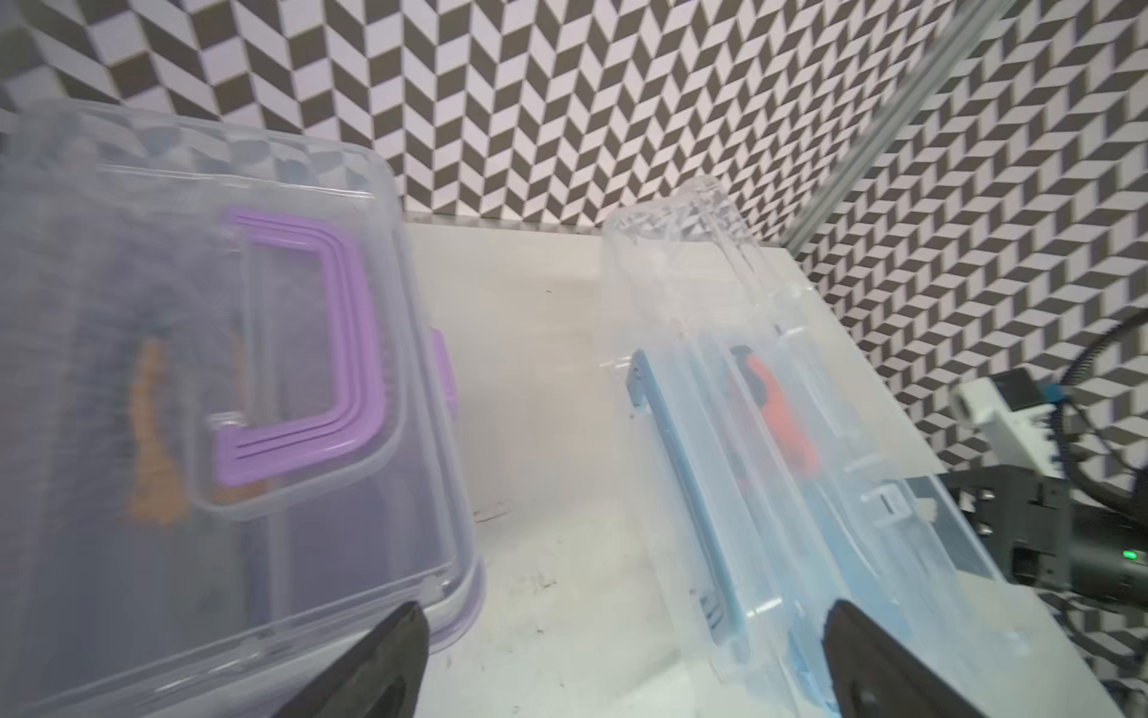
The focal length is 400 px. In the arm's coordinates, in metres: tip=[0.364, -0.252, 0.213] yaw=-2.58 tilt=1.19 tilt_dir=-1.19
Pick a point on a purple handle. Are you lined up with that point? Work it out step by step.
Purple handle: at (260, 452)
Spot straight below the gripper: (461, 671)
Offset right in the image ≈ -0.099 m
Offset up in the image ≈ 0.048 m
Image right, in the arm's axes = (cos(yaw), sin(yaw)) = (cos(-2.58), sin(-2.58)) = (-0.846, -0.533)
Image up, in the arm's axes = (-sin(yaw), cos(yaw)) = (0.533, -0.846)
Move = offset right · image right + offset up · image up = -0.099 · (-0.846, -0.533) + 0.048 · (0.533, -0.846) = (0.109, 0.012) m
New position = tip + move = (0.364, -0.252) + (0.109, 0.012) = (0.473, -0.240) m
Distance to move = √(0.109² + 0.012²) = 0.110 m
Lined up (within 0.02 m)? 0.110 ≥ 0.02, so no
